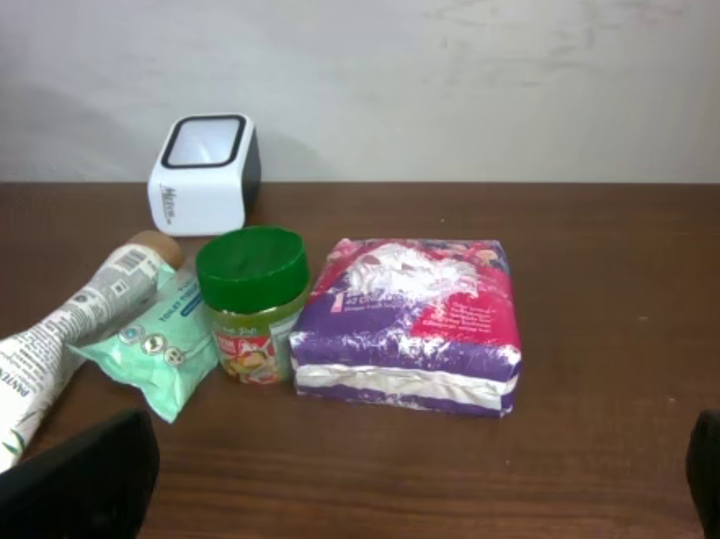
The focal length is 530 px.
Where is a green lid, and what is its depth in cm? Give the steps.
Position in the image: (252, 267)
Opposite edges: (199, 281), (304, 258)
Size in pixels = sqrt((304 - 199)**2 + (281 - 258)**2) = 107 px
Real size ~ 6.1 cm
Distance from the camera = focal length * real size / size in pixels = 530 * 6.1 / 107 = 30.2 cm
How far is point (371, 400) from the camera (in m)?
0.322
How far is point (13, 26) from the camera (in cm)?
57.1
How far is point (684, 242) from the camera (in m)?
0.498
